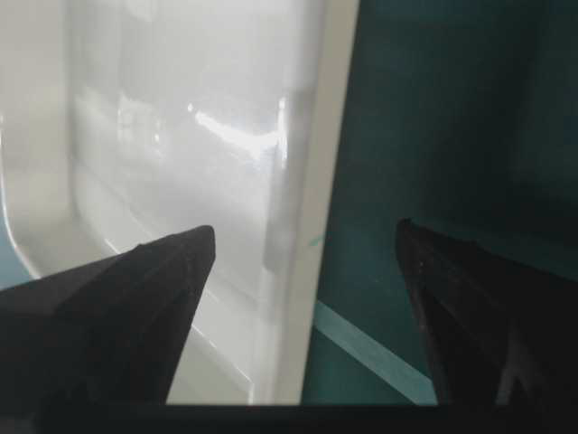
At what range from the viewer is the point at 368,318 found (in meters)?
0.188

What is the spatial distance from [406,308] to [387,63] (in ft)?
0.233

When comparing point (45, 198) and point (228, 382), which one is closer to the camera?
point (228, 382)

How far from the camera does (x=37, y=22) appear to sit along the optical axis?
1.130 feet

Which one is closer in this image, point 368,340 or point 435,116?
point 435,116

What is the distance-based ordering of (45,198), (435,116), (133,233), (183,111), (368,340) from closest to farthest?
1. (435,116)
2. (368,340)
3. (183,111)
4. (133,233)
5. (45,198)

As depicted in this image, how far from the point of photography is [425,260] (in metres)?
0.134

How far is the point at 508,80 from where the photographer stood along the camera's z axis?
137 mm

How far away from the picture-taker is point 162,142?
0.276m

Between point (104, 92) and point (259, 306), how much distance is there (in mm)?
162

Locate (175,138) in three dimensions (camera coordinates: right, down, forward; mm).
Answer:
(-50, -39, 266)

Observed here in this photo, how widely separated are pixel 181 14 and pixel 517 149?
0.160 m

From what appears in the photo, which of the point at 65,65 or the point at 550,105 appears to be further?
the point at 65,65

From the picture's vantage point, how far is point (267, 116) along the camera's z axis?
0.209 m

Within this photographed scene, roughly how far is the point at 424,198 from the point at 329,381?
0.270 feet

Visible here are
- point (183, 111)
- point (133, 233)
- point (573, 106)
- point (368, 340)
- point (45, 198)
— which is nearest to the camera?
point (573, 106)

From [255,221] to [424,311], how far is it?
0.324 feet

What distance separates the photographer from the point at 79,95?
0.352 m

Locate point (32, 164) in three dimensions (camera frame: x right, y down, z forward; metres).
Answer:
(-0.161, -0.039, 0.375)

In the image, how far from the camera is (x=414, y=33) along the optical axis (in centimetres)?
15.5

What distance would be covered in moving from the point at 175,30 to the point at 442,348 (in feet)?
0.595

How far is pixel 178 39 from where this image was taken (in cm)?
25.0

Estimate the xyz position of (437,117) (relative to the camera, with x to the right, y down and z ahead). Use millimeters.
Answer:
(40, -28, 154)
